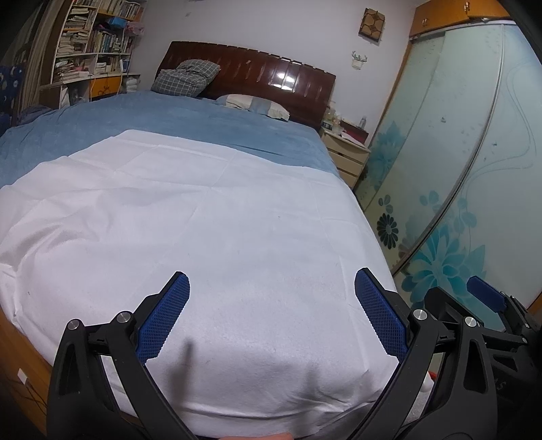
Q: how far apart the spot at pixel (344, 117) and the spot at pixel (280, 114)
Answer in cm.
A: 83.8 centimeters
Q: Determine whether the spot at pixel (204, 135) is positioned at a distance of less than 30 centimeters from the camera.
A: no
Q: Say the depth of the spot at pixel (344, 117). Answer in cm.
A: 199.7 centimeters
Q: Estimate the distance from the camera to the spot at pixel (205, 111). Answer in cm.
A: 115.8 centimeters
Q: What's the range from the camera to the spot at pixel (280, 114)? Answer in cm.
A: 162.6 centimeters
Q: Find the distance between the spot at pixel (118, 200) and the camera. Answer in cm.
A: 29.3 centimeters
Q: Which is nearer in depth, the spot at pixel (98, 220) or the spot at pixel (311, 155)?
A: the spot at pixel (98, 220)
